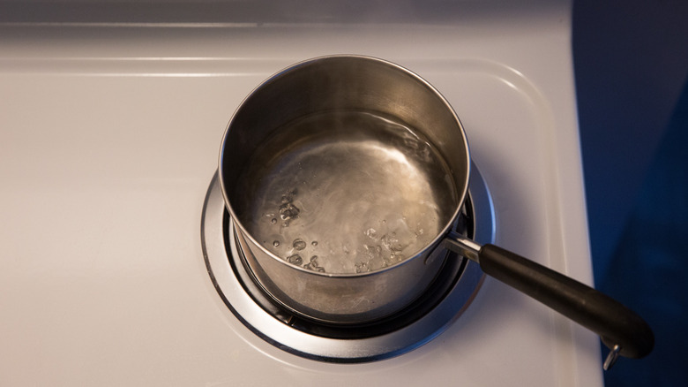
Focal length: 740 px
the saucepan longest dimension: 364mm.
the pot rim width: 160mm.
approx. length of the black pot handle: 140mm.
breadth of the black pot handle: 22mm.
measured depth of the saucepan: 570mm.
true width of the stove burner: 184mm.
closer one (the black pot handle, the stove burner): The black pot handle.
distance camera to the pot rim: 450mm.
